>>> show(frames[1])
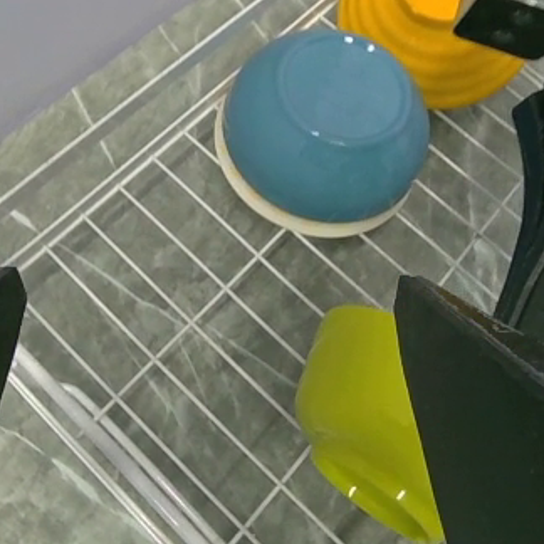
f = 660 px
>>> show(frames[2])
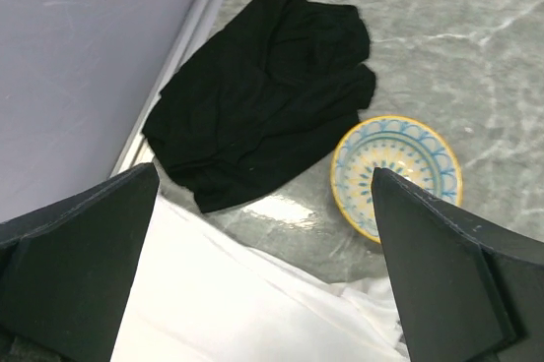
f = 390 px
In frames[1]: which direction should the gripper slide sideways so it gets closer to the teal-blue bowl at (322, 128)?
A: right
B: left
A
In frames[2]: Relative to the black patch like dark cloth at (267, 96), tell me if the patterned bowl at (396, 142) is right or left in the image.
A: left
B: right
B
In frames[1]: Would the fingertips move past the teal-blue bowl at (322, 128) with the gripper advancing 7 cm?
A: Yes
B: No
B
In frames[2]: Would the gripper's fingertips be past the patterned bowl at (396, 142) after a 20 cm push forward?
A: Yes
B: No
A
